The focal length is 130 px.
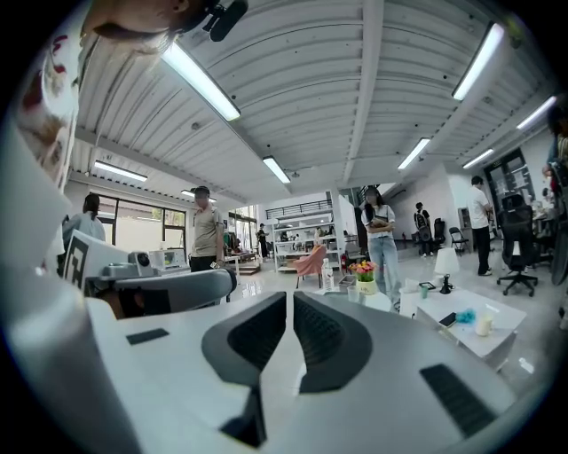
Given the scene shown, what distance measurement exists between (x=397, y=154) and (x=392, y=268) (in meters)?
2.960

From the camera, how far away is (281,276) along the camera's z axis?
3925mm

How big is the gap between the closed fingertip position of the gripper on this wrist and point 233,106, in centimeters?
188.4

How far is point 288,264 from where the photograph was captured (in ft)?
13.790

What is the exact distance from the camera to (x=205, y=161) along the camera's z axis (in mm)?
2542

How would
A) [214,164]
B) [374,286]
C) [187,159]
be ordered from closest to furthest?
[374,286] < [187,159] < [214,164]

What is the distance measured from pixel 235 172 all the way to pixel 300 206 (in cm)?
322.6

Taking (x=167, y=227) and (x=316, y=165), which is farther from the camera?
(x=167, y=227)

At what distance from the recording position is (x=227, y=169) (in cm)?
301.7

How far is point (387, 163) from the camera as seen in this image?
314.6cm

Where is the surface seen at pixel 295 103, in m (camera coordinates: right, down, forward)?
(0.102, -1.767, 1.513)

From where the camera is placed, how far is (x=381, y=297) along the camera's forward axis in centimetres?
60.9

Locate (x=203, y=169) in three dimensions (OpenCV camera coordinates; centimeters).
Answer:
(-205.4, -138.8, 280.8)

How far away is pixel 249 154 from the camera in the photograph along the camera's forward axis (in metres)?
2.605

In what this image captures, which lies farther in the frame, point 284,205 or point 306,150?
point 284,205

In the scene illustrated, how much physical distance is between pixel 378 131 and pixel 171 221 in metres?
6.924

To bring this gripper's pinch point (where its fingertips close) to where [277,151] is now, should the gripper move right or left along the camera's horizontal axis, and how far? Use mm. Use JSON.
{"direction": "left", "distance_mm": 218}

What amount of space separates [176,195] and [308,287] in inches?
205.05

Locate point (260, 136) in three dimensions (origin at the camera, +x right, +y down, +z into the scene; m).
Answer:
(-0.499, -1.630, 2.141)

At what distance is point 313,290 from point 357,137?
3099 millimetres

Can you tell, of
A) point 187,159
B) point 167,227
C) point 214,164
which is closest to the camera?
point 187,159

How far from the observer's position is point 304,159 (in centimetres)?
299.8

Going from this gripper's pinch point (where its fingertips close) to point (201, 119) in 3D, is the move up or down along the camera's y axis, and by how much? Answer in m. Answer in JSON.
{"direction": "up", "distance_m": 1.680}

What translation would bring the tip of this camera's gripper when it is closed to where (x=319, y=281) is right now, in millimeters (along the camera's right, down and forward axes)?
(711, 1160, 2680)

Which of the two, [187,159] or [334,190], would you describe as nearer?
[187,159]

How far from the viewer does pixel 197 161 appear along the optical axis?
2.475m

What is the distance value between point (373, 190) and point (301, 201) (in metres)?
4.265
